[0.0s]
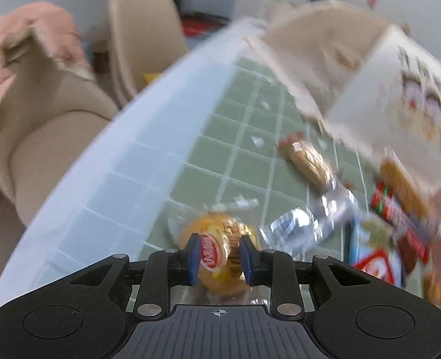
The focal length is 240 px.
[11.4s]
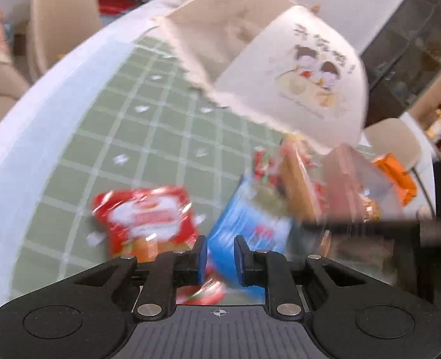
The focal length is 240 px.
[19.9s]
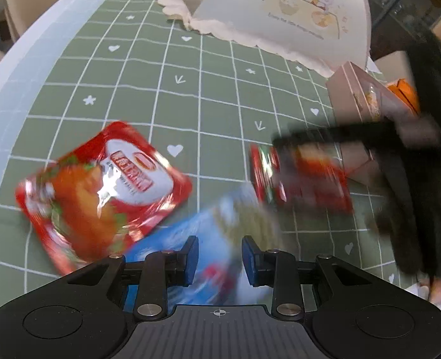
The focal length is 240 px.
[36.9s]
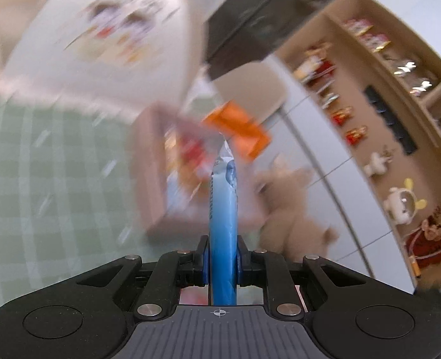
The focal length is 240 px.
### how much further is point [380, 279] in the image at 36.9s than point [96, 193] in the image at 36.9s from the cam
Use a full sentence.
The distance from the camera to point [380, 279] in the image at 36.9s exceeds that to point [96, 193] in the image at 36.9s by 0.623 m.

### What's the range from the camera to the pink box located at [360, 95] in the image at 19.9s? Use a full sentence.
The range from the camera to the pink box located at [360, 95] in the image at 19.9s is 0.283 m.

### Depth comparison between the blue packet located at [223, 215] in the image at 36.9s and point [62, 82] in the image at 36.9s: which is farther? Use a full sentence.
Seen from the camera, of the blue packet located at [223, 215] in the image at 36.9s and point [62, 82] in the image at 36.9s the further one is point [62, 82] in the image at 36.9s.

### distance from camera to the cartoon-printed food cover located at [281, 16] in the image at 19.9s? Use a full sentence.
From where the picture was taken, the cartoon-printed food cover located at [281, 16] in the image at 19.9s is about 0.338 m away.

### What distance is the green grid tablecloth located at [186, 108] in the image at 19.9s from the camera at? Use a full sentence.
From the lens, the green grid tablecloth located at [186, 108] in the image at 19.9s is about 0.247 m away.

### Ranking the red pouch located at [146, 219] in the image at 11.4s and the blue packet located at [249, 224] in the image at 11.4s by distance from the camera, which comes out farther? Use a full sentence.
Of the red pouch located at [146, 219] in the image at 11.4s and the blue packet located at [249, 224] in the image at 11.4s, the more remote from the camera is the blue packet.

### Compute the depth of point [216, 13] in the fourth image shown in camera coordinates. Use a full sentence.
Point [216, 13] in the fourth image shown is at a depth of 1.728 m.

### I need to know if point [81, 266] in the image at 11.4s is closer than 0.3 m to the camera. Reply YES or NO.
YES.

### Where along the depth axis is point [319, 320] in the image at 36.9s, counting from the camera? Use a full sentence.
The camera's distance to point [319, 320] in the image at 36.9s comes out to 0.052 m.

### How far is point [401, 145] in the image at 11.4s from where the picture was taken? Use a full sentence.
Point [401, 145] in the image at 11.4s is at a depth of 1.108 m.

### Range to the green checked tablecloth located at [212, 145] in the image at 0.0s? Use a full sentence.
The green checked tablecloth located at [212, 145] in the image at 0.0s sits 0.276 m from the camera.

